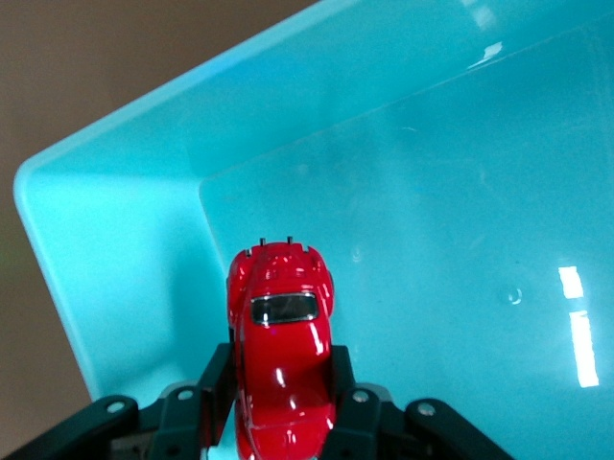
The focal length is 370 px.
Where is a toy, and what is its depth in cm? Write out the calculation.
Position in the image: (281, 359)
Endpoints: (234, 350), (331, 349)
Apparent span = sqrt((331 - 234)**2 + (350 - 349)**2) = 97 px
Real span ~ 3.9 cm
Depth = focal length * real span / apparent span = 370 * 3.9 / 97 = 14.9 cm
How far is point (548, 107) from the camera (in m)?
0.166
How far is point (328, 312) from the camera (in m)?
0.152
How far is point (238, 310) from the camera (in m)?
0.152
